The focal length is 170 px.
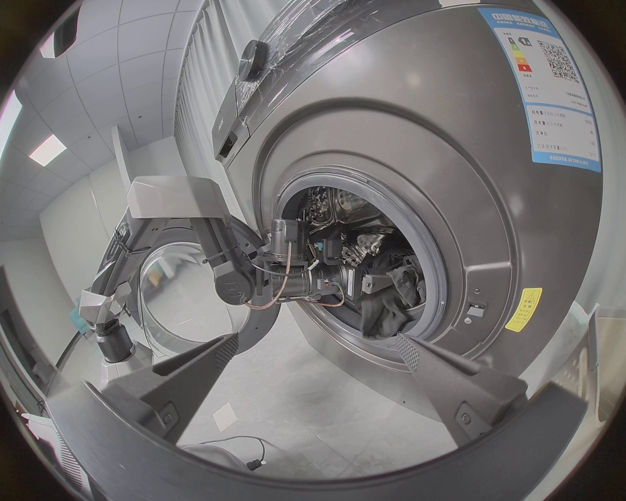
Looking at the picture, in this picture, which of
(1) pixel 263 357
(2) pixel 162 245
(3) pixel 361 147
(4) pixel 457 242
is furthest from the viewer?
(1) pixel 263 357

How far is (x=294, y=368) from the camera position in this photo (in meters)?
0.599

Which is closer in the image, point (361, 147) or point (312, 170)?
point (361, 147)

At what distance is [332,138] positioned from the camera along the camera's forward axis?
0.155 metres

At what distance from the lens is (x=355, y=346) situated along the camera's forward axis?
1.160 ft

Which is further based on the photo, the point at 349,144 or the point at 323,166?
the point at 323,166

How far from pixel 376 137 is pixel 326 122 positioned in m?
0.057

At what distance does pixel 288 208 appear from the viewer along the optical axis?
0.292m

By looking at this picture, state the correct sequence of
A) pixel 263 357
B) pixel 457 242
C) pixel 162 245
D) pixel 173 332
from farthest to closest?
pixel 263 357 > pixel 173 332 > pixel 162 245 > pixel 457 242

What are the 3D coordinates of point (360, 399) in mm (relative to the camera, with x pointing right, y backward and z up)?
(152, -419, -476)

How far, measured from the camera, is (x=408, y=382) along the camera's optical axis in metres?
0.264

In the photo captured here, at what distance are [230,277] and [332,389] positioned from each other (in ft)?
1.806

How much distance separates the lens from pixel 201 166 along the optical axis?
78.99 inches

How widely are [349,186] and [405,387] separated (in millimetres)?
423

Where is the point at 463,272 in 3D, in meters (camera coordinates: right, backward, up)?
(0.142, -0.126, -0.021)

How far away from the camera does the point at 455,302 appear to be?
0.143m

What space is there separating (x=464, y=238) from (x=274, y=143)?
0.840 feet

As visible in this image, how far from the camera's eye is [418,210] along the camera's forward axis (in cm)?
13.5

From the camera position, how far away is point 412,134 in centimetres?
10.2

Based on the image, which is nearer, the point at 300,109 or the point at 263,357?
the point at 300,109

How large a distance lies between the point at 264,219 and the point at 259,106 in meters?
0.231

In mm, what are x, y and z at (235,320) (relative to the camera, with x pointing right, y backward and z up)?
(-204, -405, -184)

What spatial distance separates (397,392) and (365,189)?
0.482m
